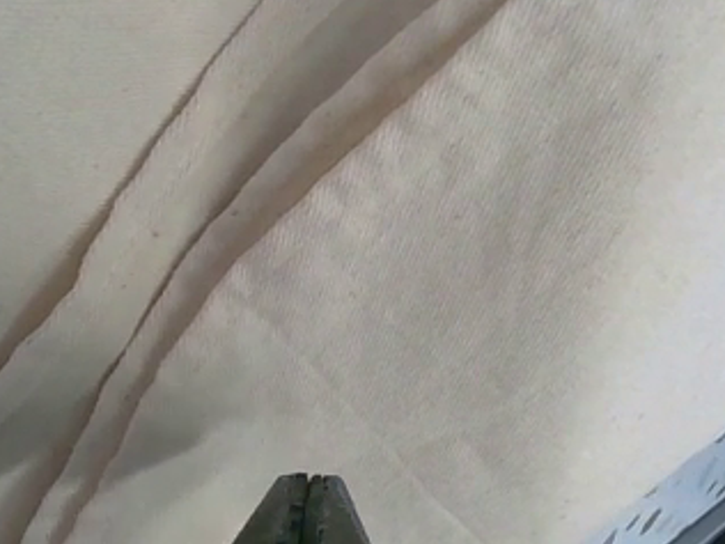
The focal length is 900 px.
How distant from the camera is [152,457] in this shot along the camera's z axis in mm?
154

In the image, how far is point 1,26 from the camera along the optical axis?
10.8cm

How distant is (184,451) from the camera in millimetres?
157

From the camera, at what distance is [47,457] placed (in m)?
0.149

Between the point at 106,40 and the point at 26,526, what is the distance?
0.085 meters

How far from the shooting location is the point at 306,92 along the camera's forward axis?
0.144 meters

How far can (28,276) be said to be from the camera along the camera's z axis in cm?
12.9

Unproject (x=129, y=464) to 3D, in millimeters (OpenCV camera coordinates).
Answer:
(-40, 33, 152)

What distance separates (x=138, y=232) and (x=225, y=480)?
0.053 metres

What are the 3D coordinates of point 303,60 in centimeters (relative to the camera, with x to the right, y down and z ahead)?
(-0.9, -3.2, 14.0)

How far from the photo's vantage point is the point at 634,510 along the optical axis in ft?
1.284

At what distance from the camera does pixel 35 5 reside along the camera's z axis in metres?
0.109

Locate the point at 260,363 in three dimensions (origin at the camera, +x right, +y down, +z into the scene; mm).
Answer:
(-18, 16, 157)

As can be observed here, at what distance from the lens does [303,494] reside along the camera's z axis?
130 mm
